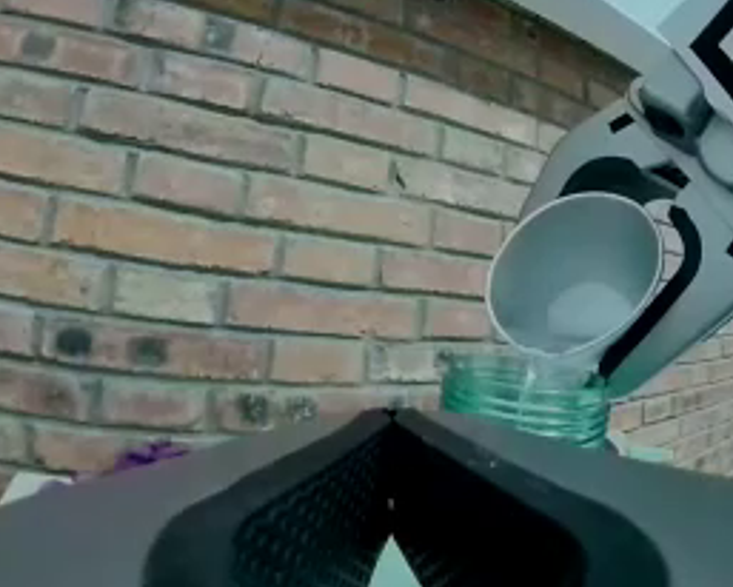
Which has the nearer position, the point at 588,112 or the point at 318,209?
the point at 318,209

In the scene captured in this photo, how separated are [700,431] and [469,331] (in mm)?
803

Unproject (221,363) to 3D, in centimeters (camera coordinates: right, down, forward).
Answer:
(-15.4, 7.7, 45.9)

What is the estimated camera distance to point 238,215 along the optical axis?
44.8 centimetres

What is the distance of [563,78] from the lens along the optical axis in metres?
0.621

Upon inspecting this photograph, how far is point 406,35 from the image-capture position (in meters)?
0.503

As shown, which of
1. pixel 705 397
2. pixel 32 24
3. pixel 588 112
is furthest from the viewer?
pixel 705 397

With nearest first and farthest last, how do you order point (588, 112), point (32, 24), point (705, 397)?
point (32, 24) → point (588, 112) → point (705, 397)

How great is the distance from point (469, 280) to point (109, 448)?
0.471 meters

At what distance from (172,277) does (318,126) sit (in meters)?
0.233

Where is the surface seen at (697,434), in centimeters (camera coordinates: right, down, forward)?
(78.9, 37.7, 89.9)

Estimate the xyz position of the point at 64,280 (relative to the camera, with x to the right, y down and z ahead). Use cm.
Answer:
(-30.2, -0.2, 38.9)

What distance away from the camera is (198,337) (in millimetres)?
447

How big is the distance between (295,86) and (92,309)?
0.326 metres

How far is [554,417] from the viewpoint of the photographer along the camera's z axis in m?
0.141

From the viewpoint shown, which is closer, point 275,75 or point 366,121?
point 275,75

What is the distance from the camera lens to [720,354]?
918 mm

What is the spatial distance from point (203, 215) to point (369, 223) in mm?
190

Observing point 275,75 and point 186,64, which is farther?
point 275,75

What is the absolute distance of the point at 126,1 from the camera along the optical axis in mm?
370

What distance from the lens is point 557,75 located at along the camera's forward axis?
0.616 m

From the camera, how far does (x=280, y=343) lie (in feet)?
1.585

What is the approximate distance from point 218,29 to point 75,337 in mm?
364
